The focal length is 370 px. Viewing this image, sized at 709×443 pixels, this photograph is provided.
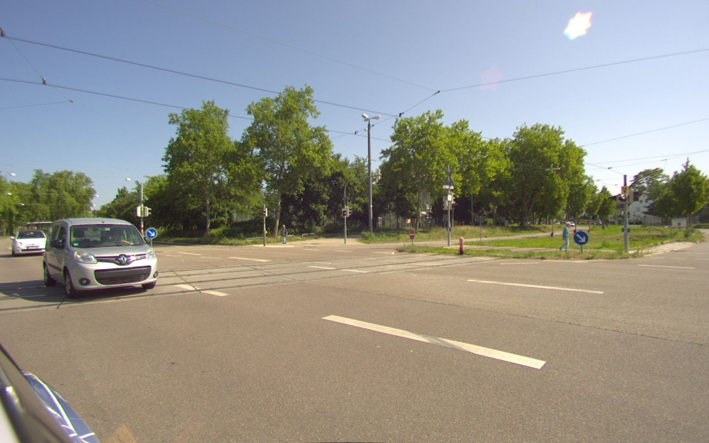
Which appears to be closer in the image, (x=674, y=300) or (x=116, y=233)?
(x=674, y=300)

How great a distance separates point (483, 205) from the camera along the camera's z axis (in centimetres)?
6679

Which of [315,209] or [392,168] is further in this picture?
[315,209]

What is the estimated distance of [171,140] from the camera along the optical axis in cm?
3772

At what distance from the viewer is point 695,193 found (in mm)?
31243

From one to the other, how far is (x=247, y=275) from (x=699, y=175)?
3924 cm

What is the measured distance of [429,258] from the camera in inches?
636

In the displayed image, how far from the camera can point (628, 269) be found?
443 inches

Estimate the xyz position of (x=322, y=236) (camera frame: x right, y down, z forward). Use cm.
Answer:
(-291, 168, 3976)

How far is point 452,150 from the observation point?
4031 cm

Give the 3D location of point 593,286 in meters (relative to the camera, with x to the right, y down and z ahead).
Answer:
(5.41, 1.42, 8.15)

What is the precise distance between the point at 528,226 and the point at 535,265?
2291 inches

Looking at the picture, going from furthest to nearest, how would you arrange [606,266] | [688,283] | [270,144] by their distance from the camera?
[270,144]
[606,266]
[688,283]

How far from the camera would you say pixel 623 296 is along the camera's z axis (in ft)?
23.0

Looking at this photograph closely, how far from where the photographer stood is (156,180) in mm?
48949

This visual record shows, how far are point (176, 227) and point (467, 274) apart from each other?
49.0 m

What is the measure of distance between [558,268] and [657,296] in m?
4.55

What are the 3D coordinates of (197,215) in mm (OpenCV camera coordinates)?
(-20726, -641, 50491)

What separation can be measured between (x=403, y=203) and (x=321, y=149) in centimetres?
1940

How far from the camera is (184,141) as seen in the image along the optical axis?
3576cm

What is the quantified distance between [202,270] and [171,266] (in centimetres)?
204

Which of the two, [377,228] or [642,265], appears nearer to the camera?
[642,265]

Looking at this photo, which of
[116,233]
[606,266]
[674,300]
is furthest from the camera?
[606,266]
